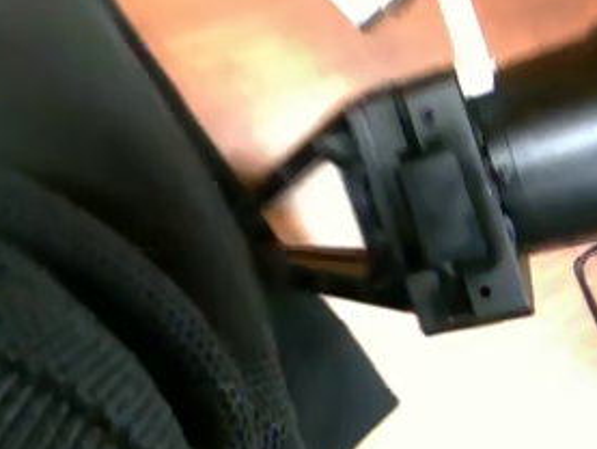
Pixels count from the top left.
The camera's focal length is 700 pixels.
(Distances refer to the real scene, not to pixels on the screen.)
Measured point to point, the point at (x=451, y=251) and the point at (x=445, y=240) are 0.003 m apart.
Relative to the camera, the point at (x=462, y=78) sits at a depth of 0.208 m.
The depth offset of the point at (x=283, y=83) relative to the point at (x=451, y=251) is 0.120 m.
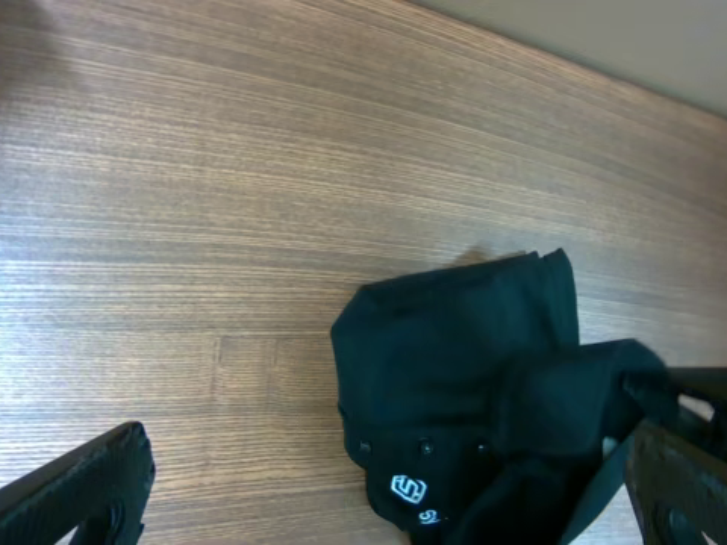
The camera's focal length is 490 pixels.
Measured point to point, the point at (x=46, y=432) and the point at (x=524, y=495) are 0.290 m apart.
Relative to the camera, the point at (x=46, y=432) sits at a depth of 0.285 m.
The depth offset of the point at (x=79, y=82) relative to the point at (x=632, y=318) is -0.153 m.
